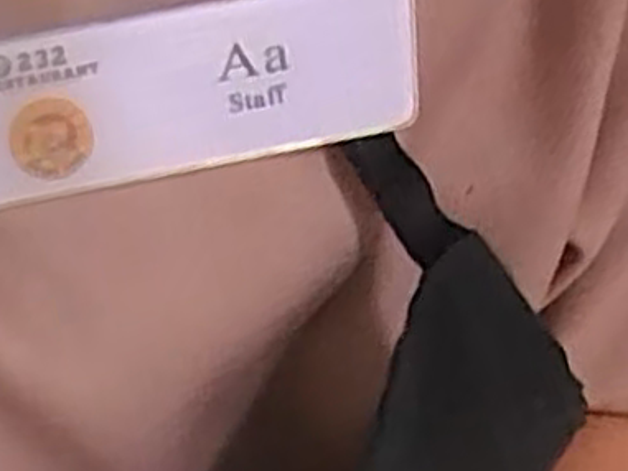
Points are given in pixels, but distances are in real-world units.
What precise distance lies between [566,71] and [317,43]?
0.059 m

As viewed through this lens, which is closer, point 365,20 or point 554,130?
point 365,20

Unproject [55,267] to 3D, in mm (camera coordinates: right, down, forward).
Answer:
(-42, 5, 174)

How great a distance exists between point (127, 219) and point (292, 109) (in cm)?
3.2

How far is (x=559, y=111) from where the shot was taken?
21.6cm

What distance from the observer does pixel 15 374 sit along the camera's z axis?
0.172 m

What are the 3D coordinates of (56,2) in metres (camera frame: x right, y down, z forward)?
(-0.040, -0.036, 0.170)

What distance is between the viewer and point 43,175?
0.169 meters

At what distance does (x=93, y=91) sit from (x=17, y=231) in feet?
0.086

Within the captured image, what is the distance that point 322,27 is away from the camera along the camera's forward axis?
0.176m

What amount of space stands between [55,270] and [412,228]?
0.197 ft

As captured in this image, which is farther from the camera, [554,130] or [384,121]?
[554,130]

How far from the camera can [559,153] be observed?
22.0 cm

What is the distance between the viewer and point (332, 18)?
0.176 metres

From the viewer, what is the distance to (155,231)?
17.8cm

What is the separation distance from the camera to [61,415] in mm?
176

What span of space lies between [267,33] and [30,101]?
1.51 inches

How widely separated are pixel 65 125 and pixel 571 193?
105mm

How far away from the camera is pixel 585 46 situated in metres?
0.210

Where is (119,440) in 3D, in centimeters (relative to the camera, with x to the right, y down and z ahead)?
(-3.3, 3.5, 18.3)
